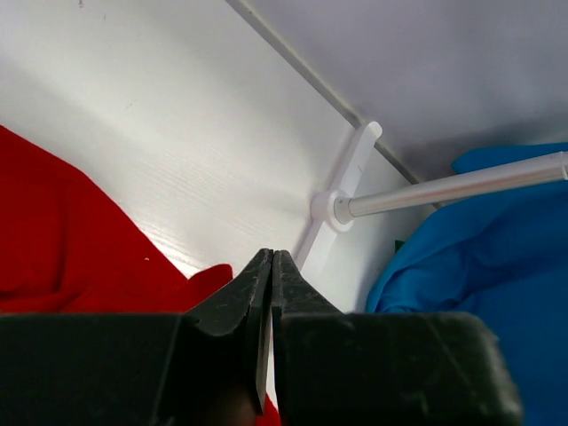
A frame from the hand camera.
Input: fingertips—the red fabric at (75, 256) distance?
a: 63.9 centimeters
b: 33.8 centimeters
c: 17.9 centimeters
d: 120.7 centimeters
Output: c
